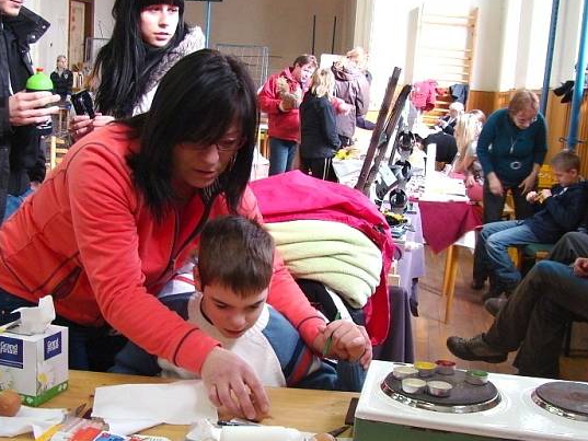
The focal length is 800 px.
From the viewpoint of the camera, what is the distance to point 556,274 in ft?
11.2

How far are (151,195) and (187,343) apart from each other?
11.0 inches

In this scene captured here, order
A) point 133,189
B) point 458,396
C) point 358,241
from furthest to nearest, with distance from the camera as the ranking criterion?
1. point 358,241
2. point 133,189
3. point 458,396

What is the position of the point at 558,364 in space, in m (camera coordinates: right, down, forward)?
(1.16, 0.63, 3.55)

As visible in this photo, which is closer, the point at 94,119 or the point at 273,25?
the point at 94,119

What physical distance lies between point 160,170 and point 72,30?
12.6 m

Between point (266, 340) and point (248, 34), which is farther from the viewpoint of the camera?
point (248, 34)

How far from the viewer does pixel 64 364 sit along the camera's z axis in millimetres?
1359

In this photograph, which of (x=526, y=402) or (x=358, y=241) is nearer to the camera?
(x=526, y=402)

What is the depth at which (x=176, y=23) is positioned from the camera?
2.32 metres

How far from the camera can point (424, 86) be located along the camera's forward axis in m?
6.75

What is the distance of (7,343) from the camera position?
128cm

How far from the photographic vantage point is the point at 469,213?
4547 millimetres

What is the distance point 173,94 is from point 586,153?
17.5 feet

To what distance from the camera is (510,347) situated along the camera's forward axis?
3637mm

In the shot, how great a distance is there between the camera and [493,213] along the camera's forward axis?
5.68m

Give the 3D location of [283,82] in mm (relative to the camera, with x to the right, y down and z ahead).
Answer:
(-95, -1157, 6828)

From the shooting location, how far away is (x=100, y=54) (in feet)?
7.59

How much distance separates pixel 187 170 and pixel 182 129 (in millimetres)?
83

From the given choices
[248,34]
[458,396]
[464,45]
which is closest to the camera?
[458,396]

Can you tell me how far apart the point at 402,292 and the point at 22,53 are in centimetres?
129

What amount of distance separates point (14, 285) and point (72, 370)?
221mm

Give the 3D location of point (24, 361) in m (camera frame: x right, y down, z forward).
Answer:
(-0.44, 0.23, 1.28)
